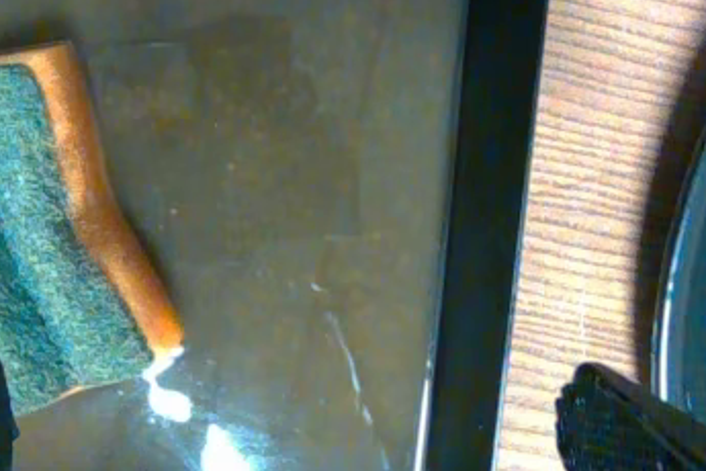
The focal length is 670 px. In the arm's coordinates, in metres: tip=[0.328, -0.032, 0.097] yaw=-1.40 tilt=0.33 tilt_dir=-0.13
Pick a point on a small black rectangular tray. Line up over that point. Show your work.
Small black rectangular tray: pixel (508, 99)
Going straight down, the gripper lands at: (248, 222)
Error right in the picture ≈ 0.067 m
Error up in the picture ≈ 0.039 m
Picture right, in the arm's axes = (cos(yaw), sin(yaw)) = (cos(-1.40), sin(-1.40)) = (0.170, -0.985)
Picture up, in the arm's axes = (-sin(yaw), cos(yaw)) = (0.985, 0.170)
Move = error right * picture right + error up * picture up = 0.067 * (0.170, -0.985) + 0.039 * (0.985, 0.170) = (0.050, -0.059) m
Goal = tip + move = (0.328, -0.032) + (0.050, -0.059) = (0.378, -0.091) m
Length of the move = sqrt(0.050^2 + (-0.059)^2) = 0.077 m
Lined up to begin with (within 0.02 m)? 0.077 >= 0.02, so no
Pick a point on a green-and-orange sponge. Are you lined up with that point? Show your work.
Green-and-orange sponge: pixel (17, 234)
Going straight down, the gripper lands at: (248, 222)
Error right in the picture ≈ -0.059 m
Error up in the picture ≈ 0.004 m
Picture right, in the arm's axes = (cos(yaw), sin(yaw)) = (cos(-1.40), sin(-1.40)) = (0.170, -0.985)
Picture up, in the arm's axes = (-sin(yaw), cos(yaw)) = (0.985, 0.170)
Move = error right * picture right + error up * picture up = -0.059 * (0.170, -0.985) + 0.004 * (0.985, 0.170) = (-0.006, 0.059) m
Goal = tip + move = (0.328, -0.032) + (-0.006, 0.059) = (0.322, 0.027) m
Length of the move = sqrt((-0.006)^2 + 0.059^2) = 0.059 m
Lined up (within 0.02 m)? 0.059 >= 0.02, so no
